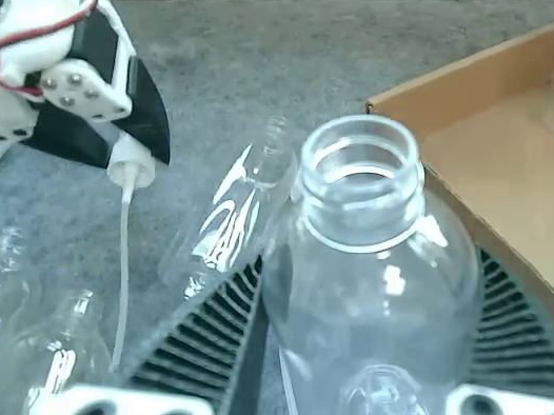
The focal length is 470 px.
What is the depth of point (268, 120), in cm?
32.3
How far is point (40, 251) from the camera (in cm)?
25.7
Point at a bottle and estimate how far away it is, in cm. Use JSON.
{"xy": [371, 270], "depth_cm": 9.2}
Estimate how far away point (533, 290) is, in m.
0.18
